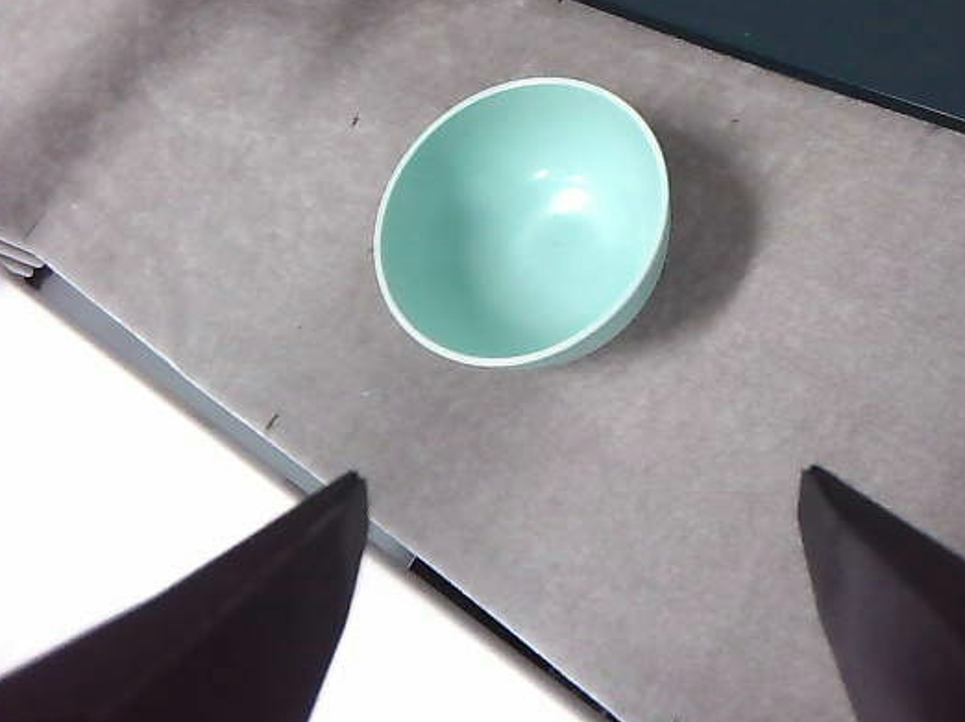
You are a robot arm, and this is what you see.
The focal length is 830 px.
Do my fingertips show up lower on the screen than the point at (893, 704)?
No
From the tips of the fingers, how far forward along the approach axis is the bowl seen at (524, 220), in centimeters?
25.0 centimeters
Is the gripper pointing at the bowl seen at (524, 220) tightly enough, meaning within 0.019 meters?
No
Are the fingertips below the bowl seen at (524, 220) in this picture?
Yes
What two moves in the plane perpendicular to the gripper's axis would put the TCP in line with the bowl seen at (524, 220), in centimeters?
Left by 2.6 centimeters, down by 2.9 centimeters
